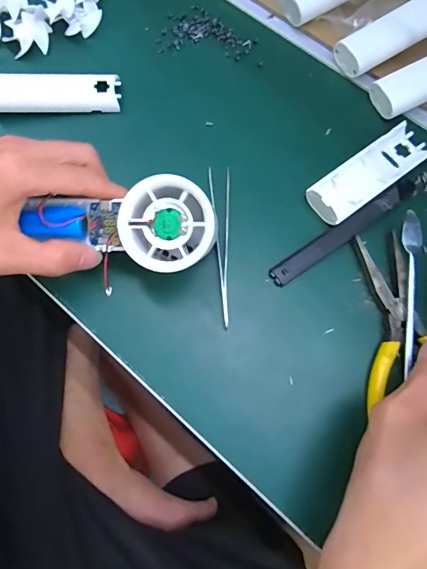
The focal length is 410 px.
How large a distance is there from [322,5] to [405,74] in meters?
0.095

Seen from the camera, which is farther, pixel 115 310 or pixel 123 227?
pixel 115 310

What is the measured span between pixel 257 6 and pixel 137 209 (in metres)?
0.252

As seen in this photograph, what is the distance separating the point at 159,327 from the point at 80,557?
31.1cm

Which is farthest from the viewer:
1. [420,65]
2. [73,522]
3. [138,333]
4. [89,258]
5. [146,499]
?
[146,499]

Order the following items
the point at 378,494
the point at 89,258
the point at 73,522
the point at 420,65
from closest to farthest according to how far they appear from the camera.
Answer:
the point at 378,494 → the point at 89,258 → the point at 420,65 → the point at 73,522

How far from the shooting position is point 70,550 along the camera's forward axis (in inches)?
17.52

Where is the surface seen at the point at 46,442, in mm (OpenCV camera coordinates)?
(-194, 181, 482)

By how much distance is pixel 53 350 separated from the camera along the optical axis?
1.678ft

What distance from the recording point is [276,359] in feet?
0.947

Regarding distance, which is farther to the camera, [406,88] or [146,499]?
[146,499]

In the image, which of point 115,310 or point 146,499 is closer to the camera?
point 115,310

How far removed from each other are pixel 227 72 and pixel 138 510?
47.8 cm

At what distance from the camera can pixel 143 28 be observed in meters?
0.346

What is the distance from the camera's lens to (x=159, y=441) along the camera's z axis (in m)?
0.630

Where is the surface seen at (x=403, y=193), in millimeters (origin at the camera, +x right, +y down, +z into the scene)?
(144, -70, 314)

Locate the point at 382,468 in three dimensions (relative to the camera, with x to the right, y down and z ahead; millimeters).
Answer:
(84, 91, 219)

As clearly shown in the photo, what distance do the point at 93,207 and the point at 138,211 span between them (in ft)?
0.131

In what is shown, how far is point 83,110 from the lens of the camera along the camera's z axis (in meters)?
0.318

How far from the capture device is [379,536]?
0.205 meters

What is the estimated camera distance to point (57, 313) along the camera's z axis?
0.517 m

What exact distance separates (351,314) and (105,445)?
0.362m

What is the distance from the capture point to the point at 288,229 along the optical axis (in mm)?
305
